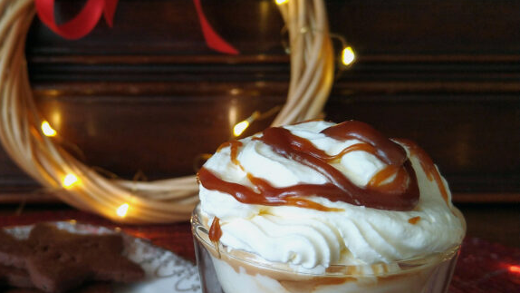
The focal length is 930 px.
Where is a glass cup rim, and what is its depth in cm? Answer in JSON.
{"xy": [319, 272], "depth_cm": 27.1}
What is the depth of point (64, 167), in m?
0.489
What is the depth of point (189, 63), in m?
0.528
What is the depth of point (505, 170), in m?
0.555
